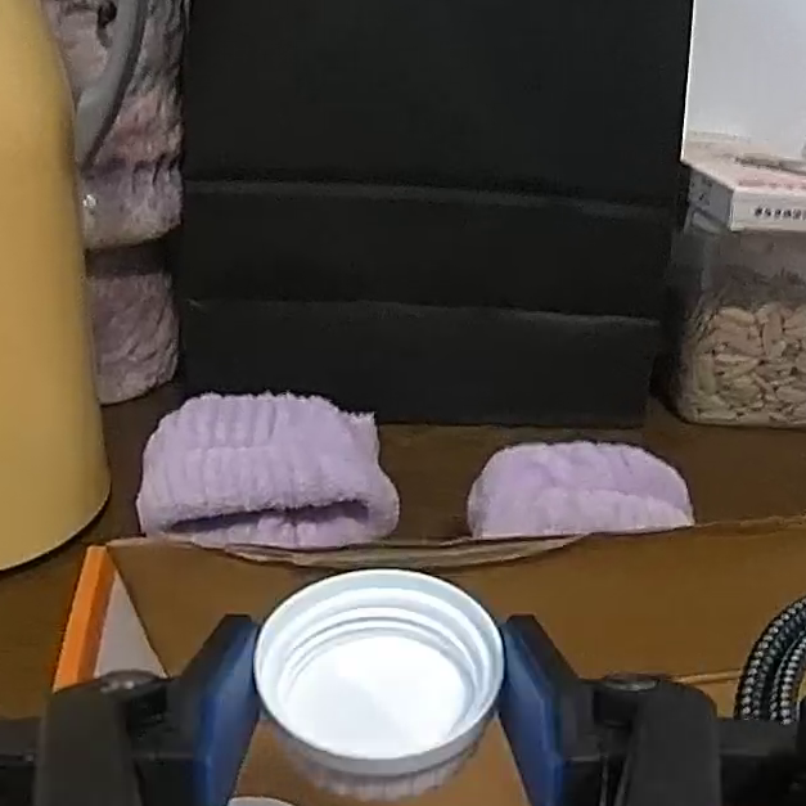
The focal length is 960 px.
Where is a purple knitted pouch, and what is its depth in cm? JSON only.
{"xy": [274, 469], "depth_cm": 37.4}
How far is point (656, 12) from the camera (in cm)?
43.1
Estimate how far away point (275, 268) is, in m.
0.49
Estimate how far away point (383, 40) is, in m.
0.45
